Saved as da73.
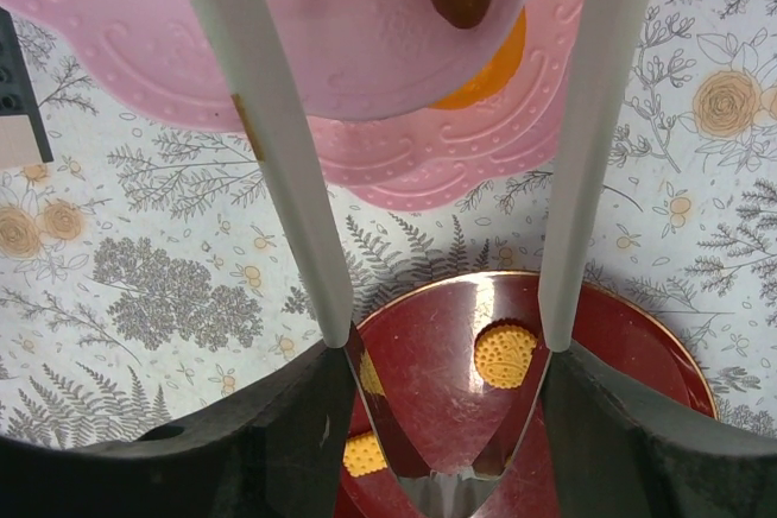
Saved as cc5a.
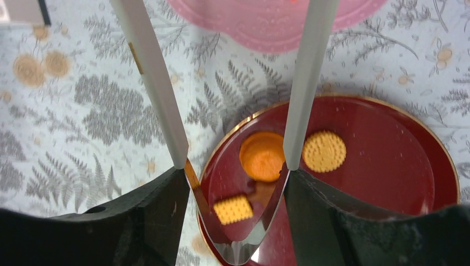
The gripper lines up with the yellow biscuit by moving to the right.
